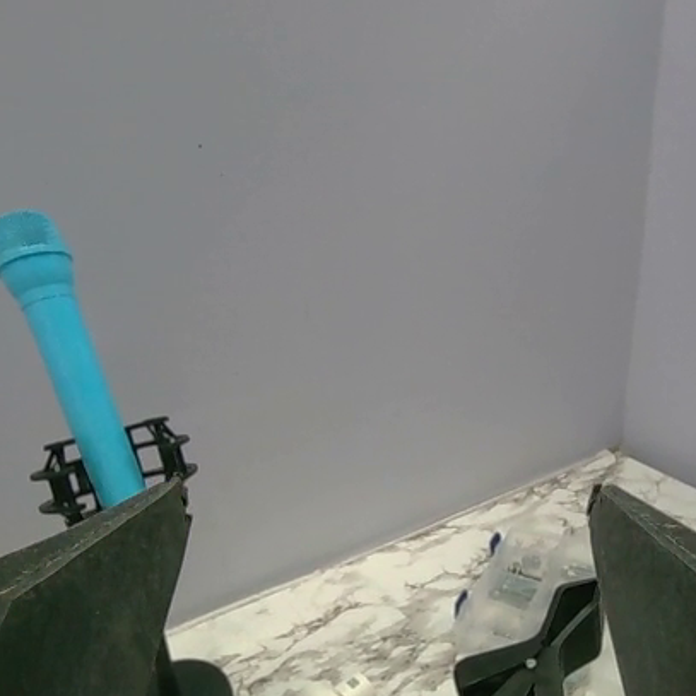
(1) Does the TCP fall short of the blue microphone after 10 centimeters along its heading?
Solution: Yes
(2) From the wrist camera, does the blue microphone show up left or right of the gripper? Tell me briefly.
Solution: The answer is left.
